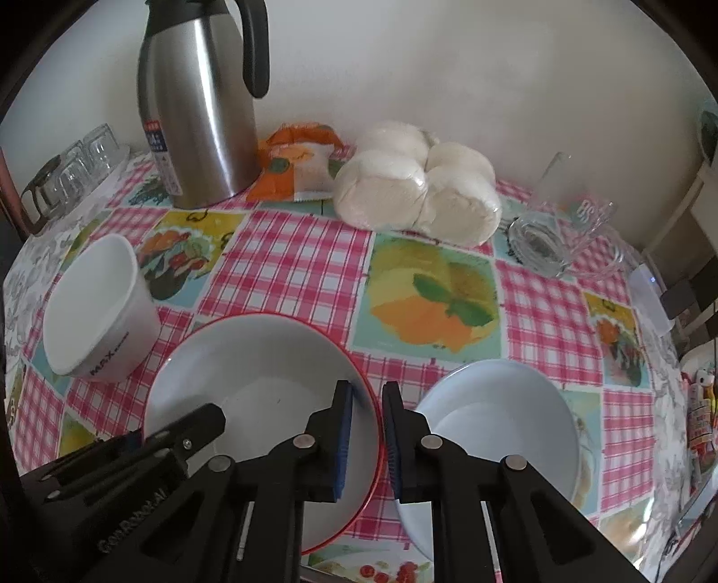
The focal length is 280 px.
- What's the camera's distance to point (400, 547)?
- Around 125 mm.
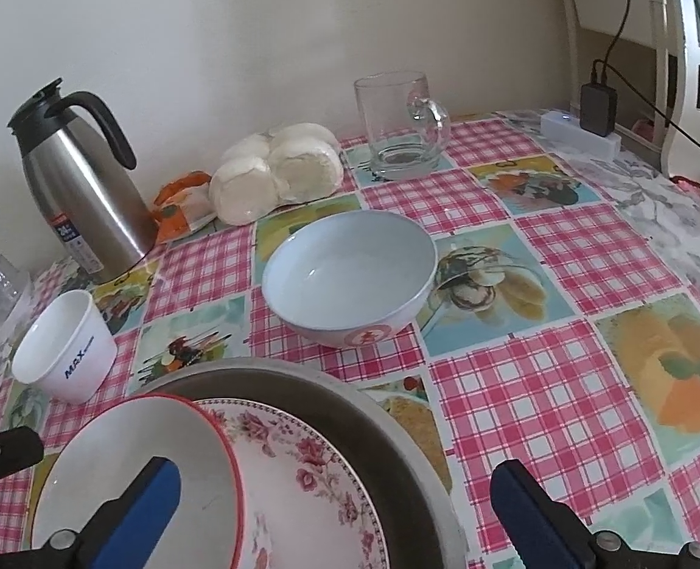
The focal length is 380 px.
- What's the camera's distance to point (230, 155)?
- Around 411 mm.
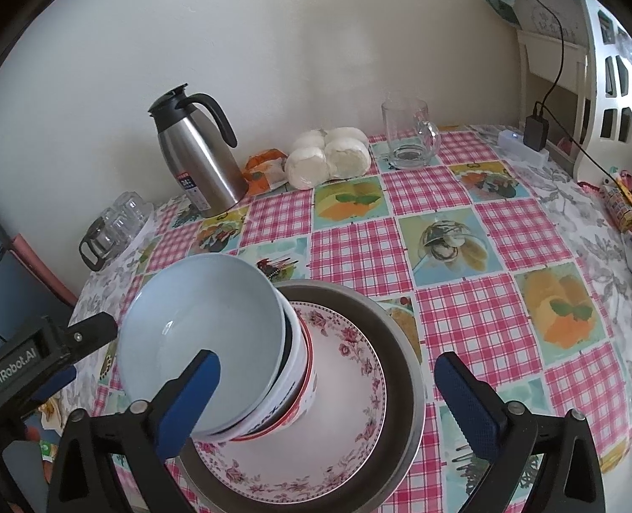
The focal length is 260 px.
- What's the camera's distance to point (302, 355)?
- Around 138 mm.
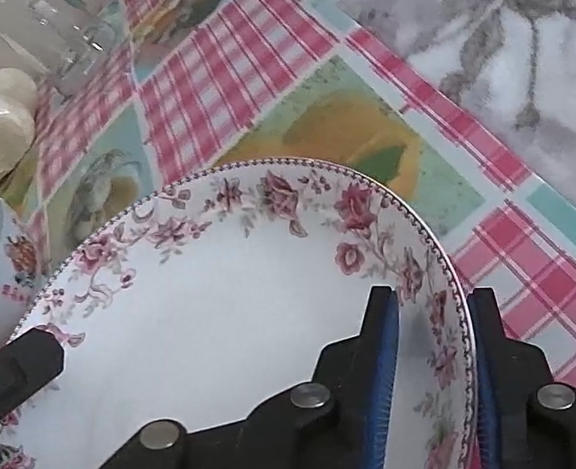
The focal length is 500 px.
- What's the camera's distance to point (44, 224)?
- Around 354 mm.
